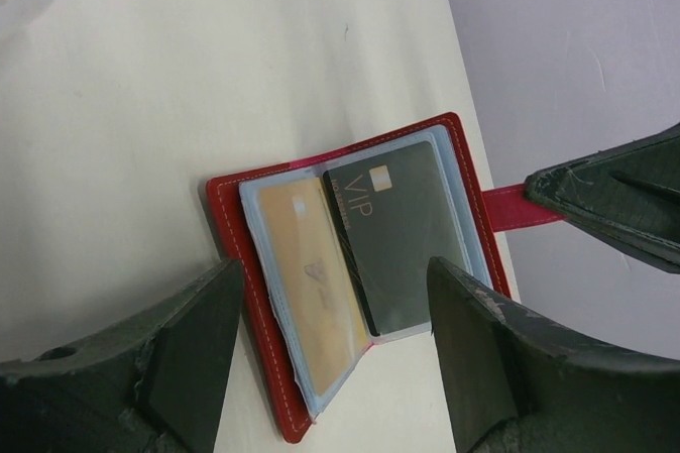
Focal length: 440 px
Please say whether the dark VIP card at (393,218) is too wide for gripper fingers that open to 5in. Yes or no?
no
From the gold card at (293,203) to the dark VIP card at (393,218): what is the 3D move in camera-relative left/right, up/down and forward/back? (Unit: inches)
right by 1.7in, down by 0.3in, forward by 0.7in
